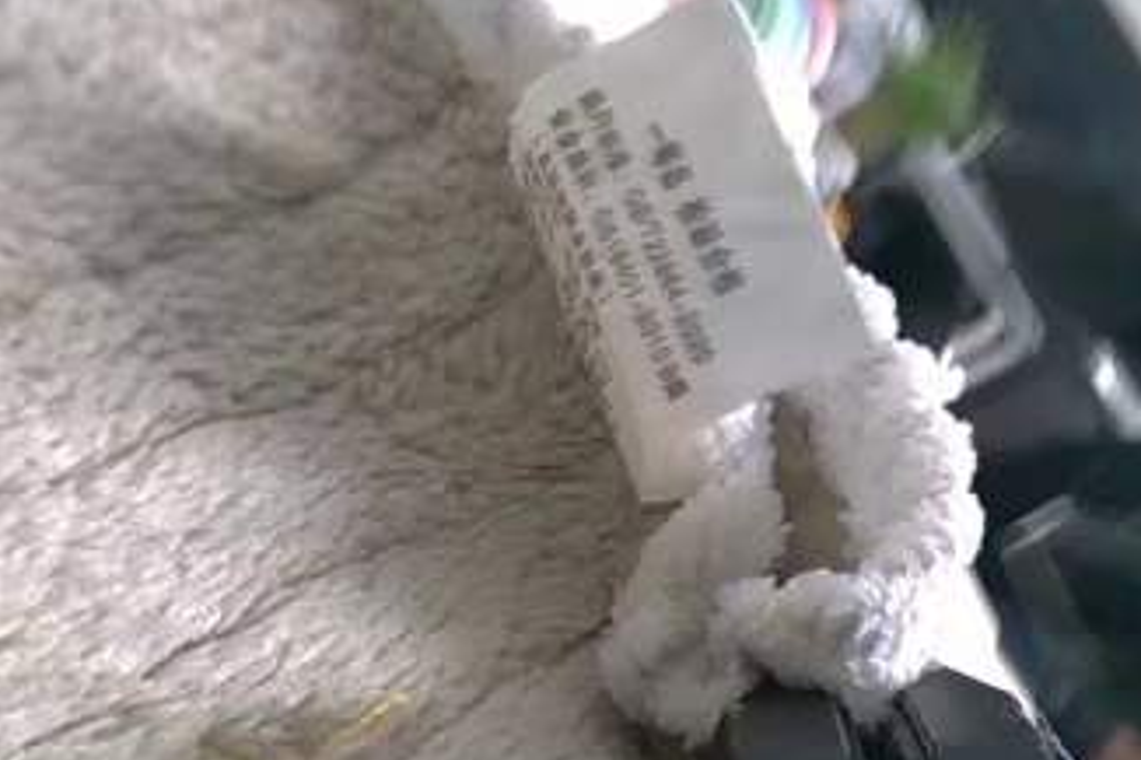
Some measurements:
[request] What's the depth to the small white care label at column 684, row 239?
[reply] 102 millimeters
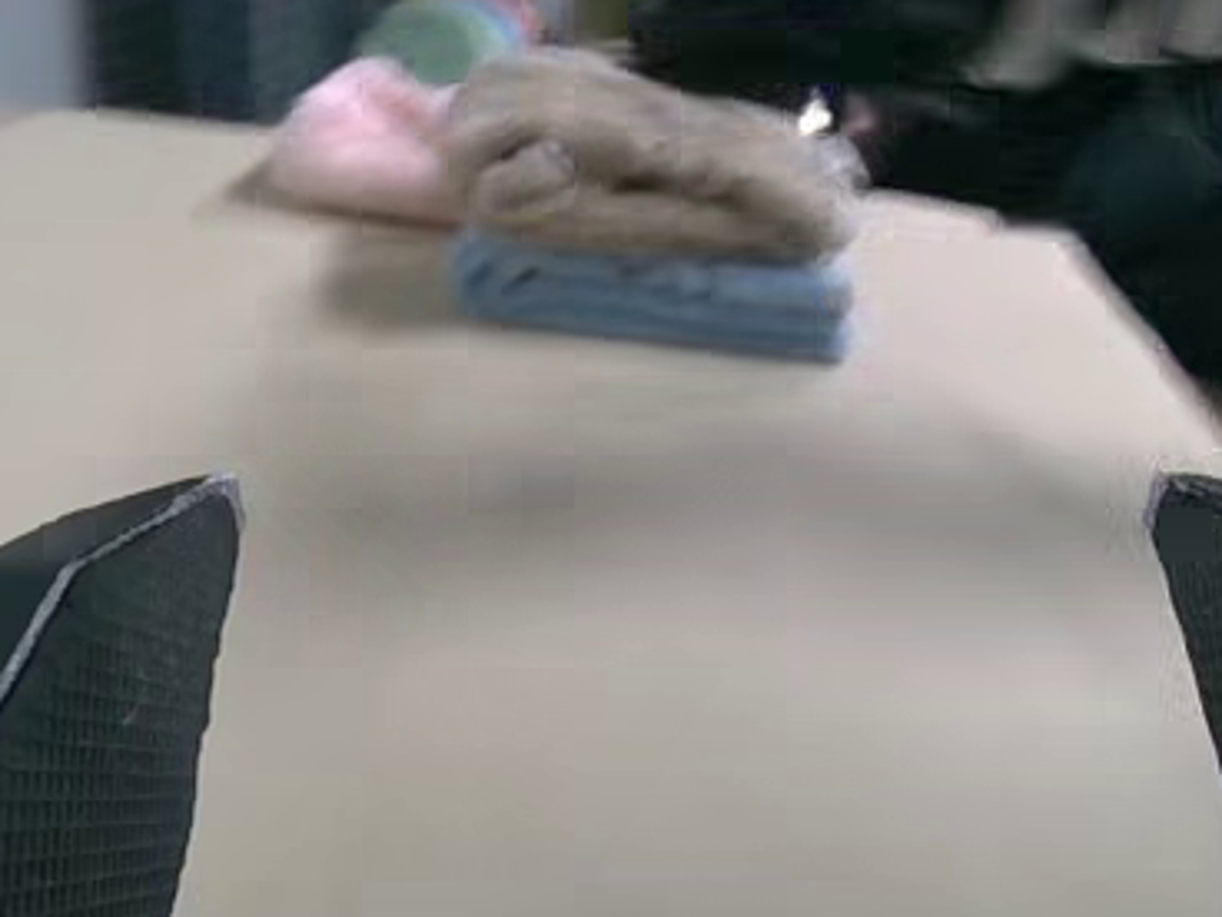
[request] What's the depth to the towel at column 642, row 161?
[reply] 472 millimeters
